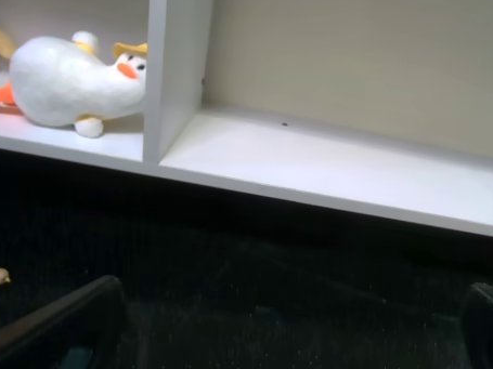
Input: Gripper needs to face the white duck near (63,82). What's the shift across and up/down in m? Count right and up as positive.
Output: (-0.193, 0.006)
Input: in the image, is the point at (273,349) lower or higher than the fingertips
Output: lower
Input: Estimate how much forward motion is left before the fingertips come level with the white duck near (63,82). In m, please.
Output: 0.214
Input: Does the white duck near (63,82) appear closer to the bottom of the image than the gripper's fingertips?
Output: no
